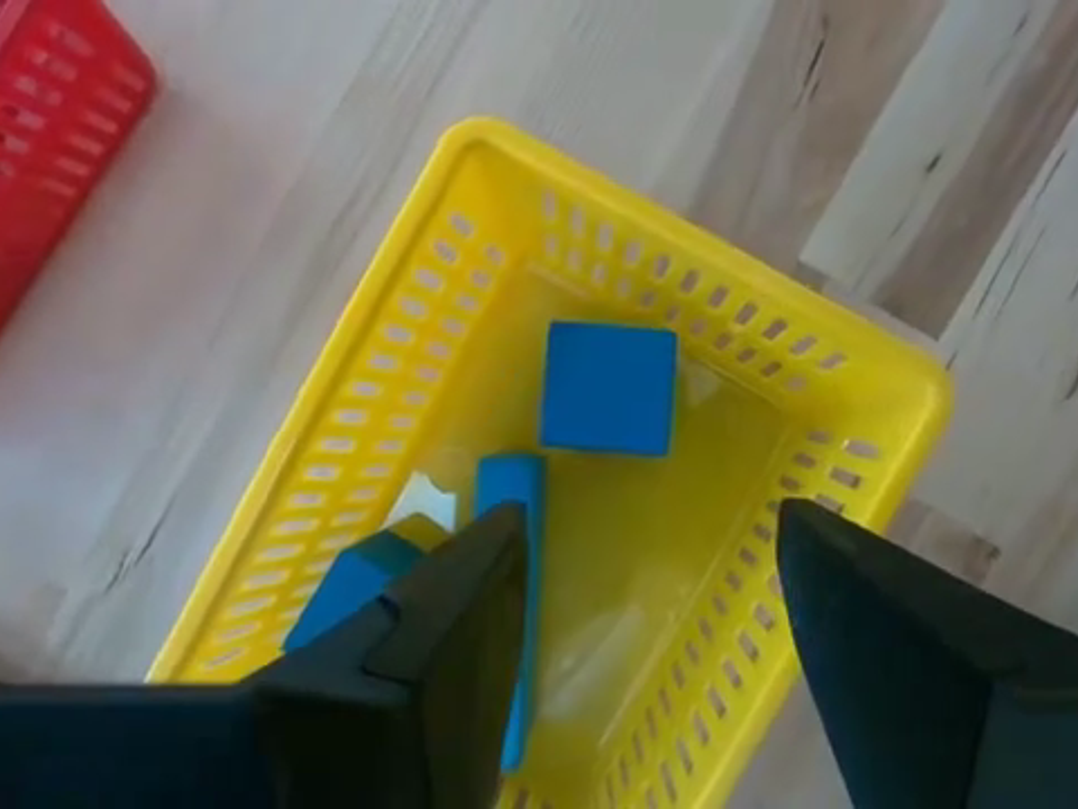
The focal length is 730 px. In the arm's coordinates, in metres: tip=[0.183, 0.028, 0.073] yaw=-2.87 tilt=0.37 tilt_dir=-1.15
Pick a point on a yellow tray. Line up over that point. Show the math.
Yellow tray: pixel (859, 369)
Going straight down, the gripper lands at: (652, 486)
Offset right in the image ≈ 0.041 m
Offset up in the image ≈ 0.028 m
Image right, in the arm's axes = (cos(yaw), sin(yaw)) = (cos(-2.87), sin(-2.87)) = (-0.963, -0.268)
Image up, in the arm's axes = (-sin(yaw), cos(yaw)) = (0.268, -0.963)
Move = offset right · image right + offset up · image up = 0.041 · (-0.963, -0.268) + 0.028 · (0.268, -0.963) = (-0.032, -0.038) m
Target = tip + move = (0.183, 0.028) + (-0.032, -0.038) = (0.151, -0.010) m
Length of the move = √((-0.032)² + (-0.038)²) = 0.050 m
Lined up before the move (within 0.02 m)? 0.050 ≥ 0.02, so no
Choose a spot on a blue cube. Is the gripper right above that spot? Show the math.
Blue cube: pixel (609, 387)
Going straight down, the gripper lands at: (652, 486)
Offset right in the image ≈ -0.010 m
Offset up in the image ≈ 0.026 m
Image right, in the arm's axes = (cos(yaw), sin(yaw)) = (cos(-2.87), sin(-2.87)) = (-0.963, -0.268)
Image up, in the arm's axes = (-sin(yaw), cos(yaw)) = (0.268, -0.963)
Move = offset right · image right + offset up · image up = -0.010 · (-0.963, -0.268) + 0.026 · (0.268, -0.963) = (0.017, -0.022) m
Target = tip + move = (0.183, 0.028) + (0.017, -0.022) = (0.200, 0.006) m
Length of the move = √(0.017² + (-0.022)²) = 0.028 m
Lined up (within 0.02 m)? 0.028 ≥ 0.02, so no
